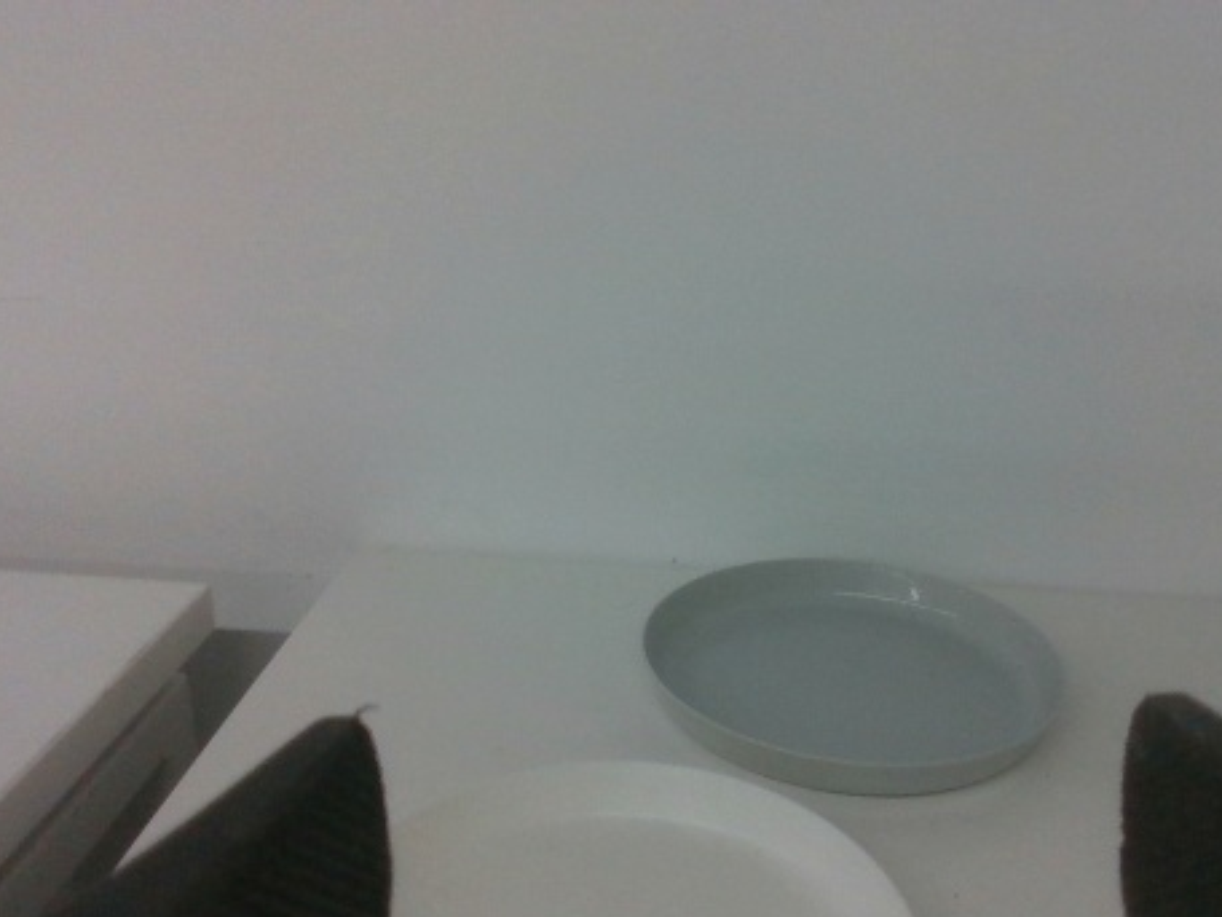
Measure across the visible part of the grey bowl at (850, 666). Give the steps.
Physical span ≈ 18.3 cm
Edge pixels: (645, 654), (1063, 701)
Span in pixels = sqrt((1063 - 645)^2 + (701 - 654)^2) = 421 px
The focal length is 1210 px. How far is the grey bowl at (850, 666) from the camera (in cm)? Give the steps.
Distance from the camera = focal length * physical span / span in pixels = 1210 * 18.3 / 421 = 52.6 cm
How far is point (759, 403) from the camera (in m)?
0.629
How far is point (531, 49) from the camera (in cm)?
56.5
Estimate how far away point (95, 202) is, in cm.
60.2
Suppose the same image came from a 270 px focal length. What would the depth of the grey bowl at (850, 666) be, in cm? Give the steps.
Distance from the camera = focal length * physical span / span in pixels = 270 * 18.3 / 421 = 11.7 cm
